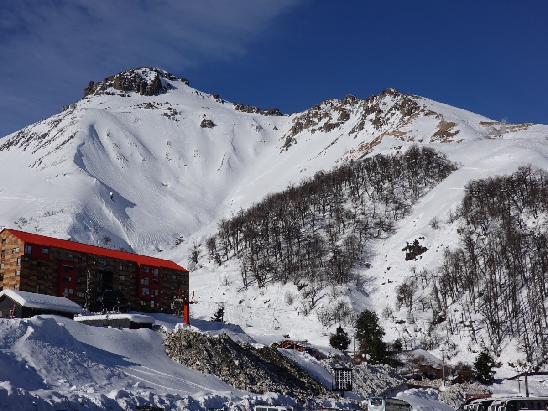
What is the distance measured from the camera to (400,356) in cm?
7921

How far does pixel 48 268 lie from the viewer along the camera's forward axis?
66.6 metres

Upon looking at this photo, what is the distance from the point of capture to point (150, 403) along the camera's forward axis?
3202 centimetres

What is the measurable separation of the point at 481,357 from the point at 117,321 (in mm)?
41107

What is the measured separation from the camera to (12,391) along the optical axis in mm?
24550

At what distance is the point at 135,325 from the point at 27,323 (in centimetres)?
1642

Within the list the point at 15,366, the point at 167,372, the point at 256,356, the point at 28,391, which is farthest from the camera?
the point at 256,356

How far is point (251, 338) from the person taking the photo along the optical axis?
70078mm

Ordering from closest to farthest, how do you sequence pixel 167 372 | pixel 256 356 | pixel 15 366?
pixel 15 366 < pixel 167 372 < pixel 256 356

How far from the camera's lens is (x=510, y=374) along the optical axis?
2965 inches

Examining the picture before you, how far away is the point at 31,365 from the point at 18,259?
33.1m

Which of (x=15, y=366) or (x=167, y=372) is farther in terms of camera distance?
(x=167, y=372)

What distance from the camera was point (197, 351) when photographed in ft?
155

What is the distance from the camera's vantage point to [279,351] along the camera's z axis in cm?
5786

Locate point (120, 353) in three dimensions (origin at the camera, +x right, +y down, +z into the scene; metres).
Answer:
(-10.87, 10.45, 43.97)

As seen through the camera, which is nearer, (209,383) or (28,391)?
(28,391)

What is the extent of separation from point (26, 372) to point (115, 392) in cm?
592

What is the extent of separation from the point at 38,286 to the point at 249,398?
118 ft

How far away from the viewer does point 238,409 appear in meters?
35.4

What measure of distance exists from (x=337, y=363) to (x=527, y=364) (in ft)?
94.4

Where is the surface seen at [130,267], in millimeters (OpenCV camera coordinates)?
(-17438, 7537, 75511)

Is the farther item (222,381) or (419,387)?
(419,387)

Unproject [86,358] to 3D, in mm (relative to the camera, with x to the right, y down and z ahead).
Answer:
(-11616, 9477, 38375)
